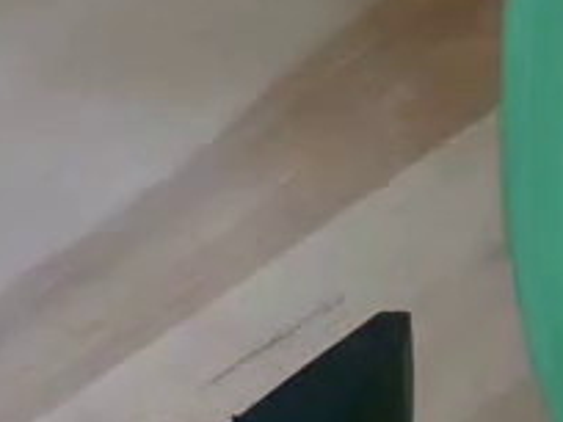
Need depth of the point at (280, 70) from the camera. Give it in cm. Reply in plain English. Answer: The depth of the point at (280, 70) is 12.3 cm.
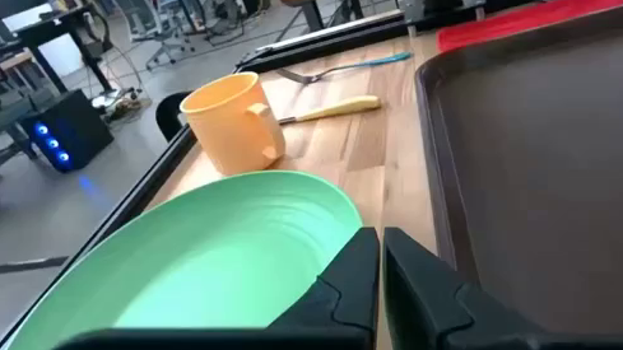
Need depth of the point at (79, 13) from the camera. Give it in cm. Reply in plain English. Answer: The depth of the point at (79, 13) is 484.8 cm.
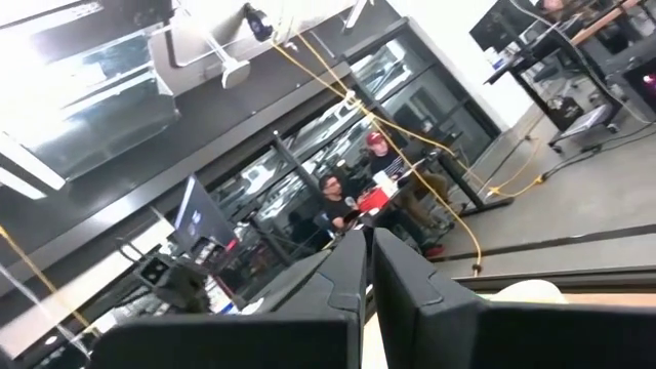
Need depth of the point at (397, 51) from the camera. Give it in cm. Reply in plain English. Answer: The depth of the point at (397, 51) is 453.0 cm.
